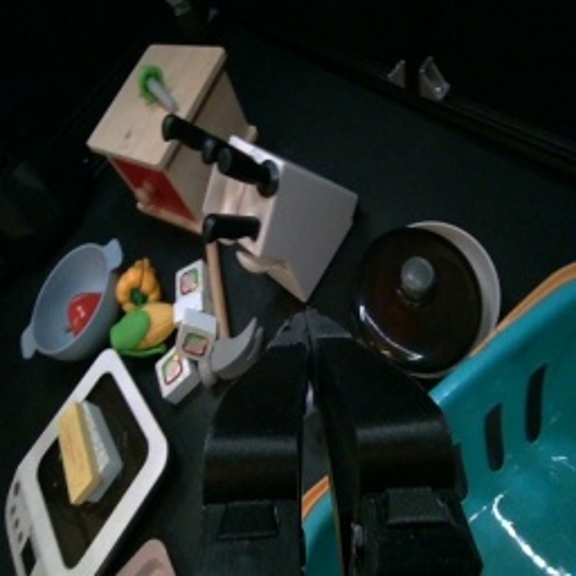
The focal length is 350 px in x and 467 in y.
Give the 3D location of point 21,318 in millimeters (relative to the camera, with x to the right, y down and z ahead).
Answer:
(-458, 41, 596)

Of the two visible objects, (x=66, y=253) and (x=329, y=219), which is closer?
(x=329, y=219)

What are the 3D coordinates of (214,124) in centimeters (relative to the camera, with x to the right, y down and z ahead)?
(-10.5, -16.9, 49.4)

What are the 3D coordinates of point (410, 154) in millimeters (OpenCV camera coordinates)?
(149, -123, 436)

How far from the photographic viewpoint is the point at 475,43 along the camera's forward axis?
368mm

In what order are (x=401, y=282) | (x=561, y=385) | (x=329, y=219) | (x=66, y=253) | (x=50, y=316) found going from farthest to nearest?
1. (x=66, y=253)
2. (x=50, y=316)
3. (x=329, y=219)
4. (x=401, y=282)
5. (x=561, y=385)

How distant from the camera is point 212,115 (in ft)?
1.60

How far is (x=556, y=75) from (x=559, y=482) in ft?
0.89

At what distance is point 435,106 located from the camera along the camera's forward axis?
430 millimetres

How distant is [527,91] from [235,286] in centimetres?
35.9

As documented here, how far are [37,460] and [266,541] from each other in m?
0.49

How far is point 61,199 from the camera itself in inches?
24.74

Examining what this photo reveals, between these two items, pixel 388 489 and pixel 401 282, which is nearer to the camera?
pixel 388 489

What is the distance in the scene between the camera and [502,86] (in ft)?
1.22

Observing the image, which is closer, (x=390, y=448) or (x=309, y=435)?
(x=390, y=448)

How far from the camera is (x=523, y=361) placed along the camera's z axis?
20.3cm

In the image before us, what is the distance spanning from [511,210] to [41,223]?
0.71 meters

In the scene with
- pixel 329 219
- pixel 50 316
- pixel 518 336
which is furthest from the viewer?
pixel 50 316

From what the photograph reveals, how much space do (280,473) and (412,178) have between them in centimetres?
39.9

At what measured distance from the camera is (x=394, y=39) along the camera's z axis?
1.435 feet

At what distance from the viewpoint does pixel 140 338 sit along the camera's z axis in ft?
1.45

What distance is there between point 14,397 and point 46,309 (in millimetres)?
111

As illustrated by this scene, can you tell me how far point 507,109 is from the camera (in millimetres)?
381
